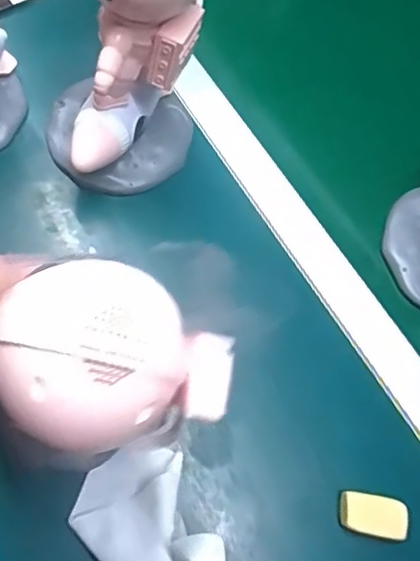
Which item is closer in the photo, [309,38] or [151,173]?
[151,173]

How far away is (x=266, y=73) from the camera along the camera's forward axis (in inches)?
34.22

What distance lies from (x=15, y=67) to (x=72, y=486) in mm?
363

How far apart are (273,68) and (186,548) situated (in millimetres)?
739

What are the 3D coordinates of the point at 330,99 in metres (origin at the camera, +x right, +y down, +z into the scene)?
(0.178, -0.283, 0.846)

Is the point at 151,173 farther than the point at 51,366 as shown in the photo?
Yes

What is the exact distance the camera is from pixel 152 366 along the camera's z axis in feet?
0.682

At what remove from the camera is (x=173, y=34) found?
1.131ft

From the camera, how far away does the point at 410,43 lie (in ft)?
2.481

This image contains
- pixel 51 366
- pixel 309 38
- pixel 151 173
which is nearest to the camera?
pixel 51 366

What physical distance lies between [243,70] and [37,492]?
74.5 centimetres

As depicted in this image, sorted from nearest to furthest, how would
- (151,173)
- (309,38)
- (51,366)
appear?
1. (51,366)
2. (151,173)
3. (309,38)

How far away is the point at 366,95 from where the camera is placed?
2.689 feet

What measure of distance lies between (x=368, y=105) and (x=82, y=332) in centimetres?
74.1

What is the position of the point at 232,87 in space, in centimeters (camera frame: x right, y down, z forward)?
(3.3, -33.6, 91.4)

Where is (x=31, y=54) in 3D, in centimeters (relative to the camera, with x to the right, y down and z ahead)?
(-17.2, -21.8, 47.4)

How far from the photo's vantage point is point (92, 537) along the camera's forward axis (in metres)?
0.372

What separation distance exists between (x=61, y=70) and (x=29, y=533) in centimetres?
38.6

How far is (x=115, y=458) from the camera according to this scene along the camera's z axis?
401 millimetres

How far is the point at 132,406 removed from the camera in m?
0.212

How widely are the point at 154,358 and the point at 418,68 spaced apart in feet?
2.338

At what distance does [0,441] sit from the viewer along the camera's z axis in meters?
0.380
